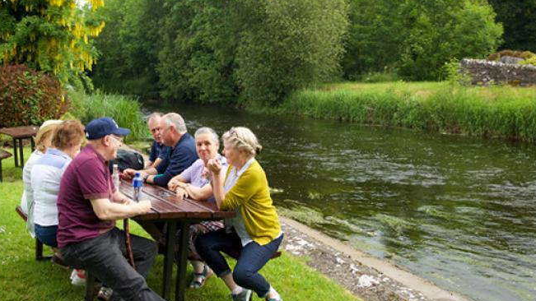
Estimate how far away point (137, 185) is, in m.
6.098
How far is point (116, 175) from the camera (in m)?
6.141
